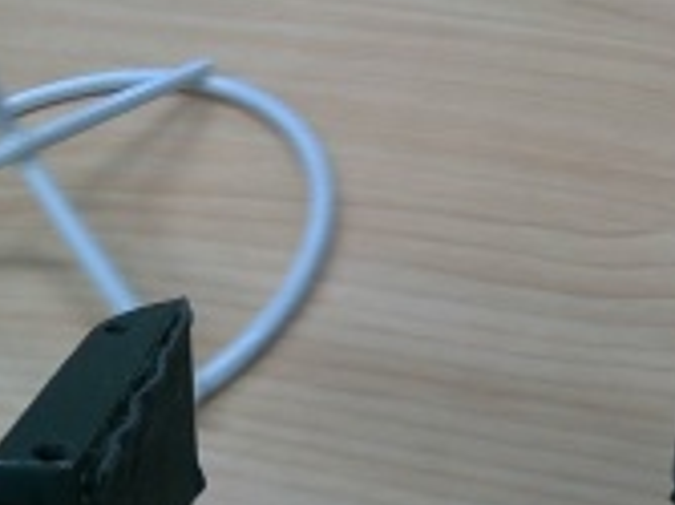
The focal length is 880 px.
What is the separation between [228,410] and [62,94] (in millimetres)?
130

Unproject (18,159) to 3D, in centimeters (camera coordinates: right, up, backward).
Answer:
(-7.3, 2.1, -20.5)

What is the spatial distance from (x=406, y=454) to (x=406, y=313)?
0.117 feet

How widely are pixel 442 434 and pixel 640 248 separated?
0.07 m

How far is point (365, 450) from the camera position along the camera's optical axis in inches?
6.69

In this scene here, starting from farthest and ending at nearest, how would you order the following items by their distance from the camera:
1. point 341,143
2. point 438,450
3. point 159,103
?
point 159,103 → point 341,143 → point 438,450

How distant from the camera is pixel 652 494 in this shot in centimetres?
15.4

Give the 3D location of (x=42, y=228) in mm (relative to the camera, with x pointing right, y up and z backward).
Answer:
(-76, 6, -230)

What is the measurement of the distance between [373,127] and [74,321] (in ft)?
0.30

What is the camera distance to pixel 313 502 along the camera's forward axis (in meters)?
0.16

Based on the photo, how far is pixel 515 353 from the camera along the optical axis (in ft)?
0.59

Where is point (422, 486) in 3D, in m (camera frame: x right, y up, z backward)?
(0.016, -0.044, -0.163)

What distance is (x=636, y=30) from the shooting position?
251mm

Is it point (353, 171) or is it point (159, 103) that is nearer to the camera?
point (353, 171)

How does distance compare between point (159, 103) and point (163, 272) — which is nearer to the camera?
point (163, 272)

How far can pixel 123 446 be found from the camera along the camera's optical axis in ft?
0.24

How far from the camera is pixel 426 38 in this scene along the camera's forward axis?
265 millimetres

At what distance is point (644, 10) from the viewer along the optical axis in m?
0.26

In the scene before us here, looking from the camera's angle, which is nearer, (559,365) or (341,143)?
(559,365)

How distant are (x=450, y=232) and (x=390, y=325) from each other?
3.0 cm

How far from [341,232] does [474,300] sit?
0.127 feet

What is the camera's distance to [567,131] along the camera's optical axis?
226 millimetres

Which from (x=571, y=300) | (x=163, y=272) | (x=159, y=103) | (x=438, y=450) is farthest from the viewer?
(x=159, y=103)
